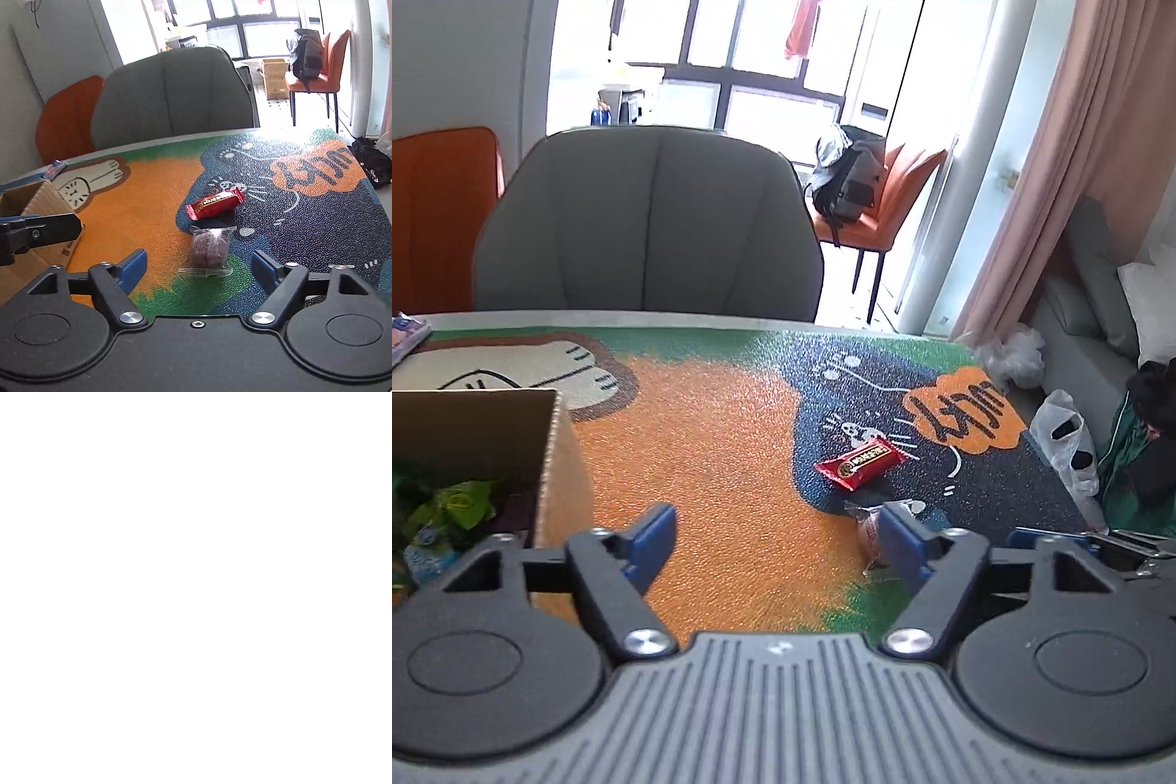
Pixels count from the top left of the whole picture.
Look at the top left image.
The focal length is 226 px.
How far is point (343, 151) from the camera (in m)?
0.31
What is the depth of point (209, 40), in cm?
241.9
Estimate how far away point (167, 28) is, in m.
1.45
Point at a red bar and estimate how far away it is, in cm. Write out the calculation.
Pixel: (215, 203)
Opposite edges: (188, 215), (243, 193)
Size in the image = sqrt((243 - 188)^2 + (215 - 193)^2) = 59 px
Physical size ≈ 7.2 cm
Distance = focal length * physical size / size in the image = 226 * 7.2 / 59 = 27.6 cm
